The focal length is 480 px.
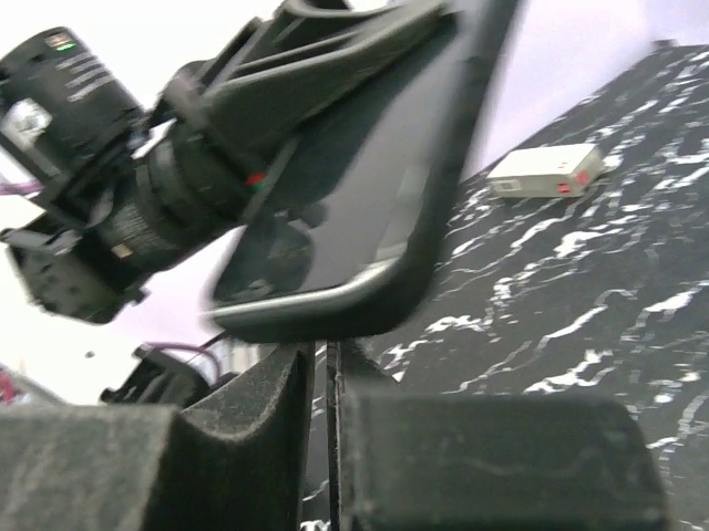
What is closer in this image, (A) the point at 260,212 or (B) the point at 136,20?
(A) the point at 260,212

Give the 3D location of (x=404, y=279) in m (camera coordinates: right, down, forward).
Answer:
(0.008, 0.002, 0.081)

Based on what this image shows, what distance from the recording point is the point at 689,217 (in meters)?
0.41

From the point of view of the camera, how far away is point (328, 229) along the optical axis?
0.10 meters

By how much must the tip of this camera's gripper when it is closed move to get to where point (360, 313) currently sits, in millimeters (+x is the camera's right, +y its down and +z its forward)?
(12, -11, -63)

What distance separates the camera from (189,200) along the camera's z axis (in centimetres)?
21.4

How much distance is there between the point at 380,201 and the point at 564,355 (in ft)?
1.05

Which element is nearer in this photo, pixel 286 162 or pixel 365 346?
pixel 286 162

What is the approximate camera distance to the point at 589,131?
24.12 inches

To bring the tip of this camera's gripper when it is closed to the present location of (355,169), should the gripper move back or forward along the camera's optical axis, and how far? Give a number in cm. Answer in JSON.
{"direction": "back", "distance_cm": 3.5}

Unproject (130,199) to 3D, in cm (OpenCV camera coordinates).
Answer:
(-10.9, -3.2, 23.1)

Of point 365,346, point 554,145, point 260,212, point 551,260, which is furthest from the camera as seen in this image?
point 554,145

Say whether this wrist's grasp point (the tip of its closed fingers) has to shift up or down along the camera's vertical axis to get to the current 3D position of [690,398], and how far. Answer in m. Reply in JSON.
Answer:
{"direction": "down", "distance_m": 0.062}

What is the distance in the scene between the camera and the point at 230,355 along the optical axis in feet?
2.18

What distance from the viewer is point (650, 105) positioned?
1.910 feet

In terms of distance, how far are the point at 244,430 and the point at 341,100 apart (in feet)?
0.38

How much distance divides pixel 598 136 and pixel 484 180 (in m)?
0.15

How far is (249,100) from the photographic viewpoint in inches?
6.02

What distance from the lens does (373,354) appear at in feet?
1.63

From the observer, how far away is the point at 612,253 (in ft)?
1.39

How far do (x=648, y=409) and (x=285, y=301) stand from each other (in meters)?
0.29

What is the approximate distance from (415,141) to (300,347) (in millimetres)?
53

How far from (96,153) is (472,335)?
33.6 cm

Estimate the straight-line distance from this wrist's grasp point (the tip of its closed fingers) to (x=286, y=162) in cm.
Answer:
5.3

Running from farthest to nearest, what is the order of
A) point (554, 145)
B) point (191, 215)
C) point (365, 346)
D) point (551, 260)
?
point (554, 145) → point (365, 346) → point (551, 260) → point (191, 215)

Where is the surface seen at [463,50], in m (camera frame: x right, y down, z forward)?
(0.025, -0.049, 0.111)

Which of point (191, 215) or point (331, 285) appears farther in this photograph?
point (191, 215)
